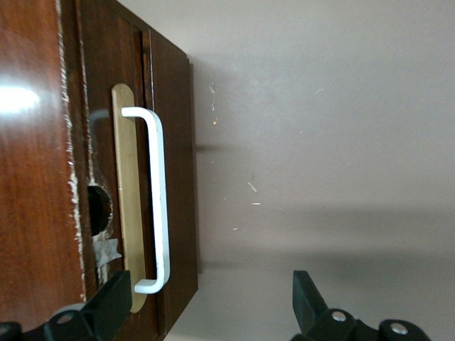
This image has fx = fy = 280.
The handle at (160, 199) is on the left or the right of the end effector?
left
What vertical correction in the tool frame aligns the tool tip with the handle at (160, 199)?
up 3.4 centimeters
What is the forward (approach-axis) distance from the jaw tips to the handle at (160, 199)?
7.3 centimeters
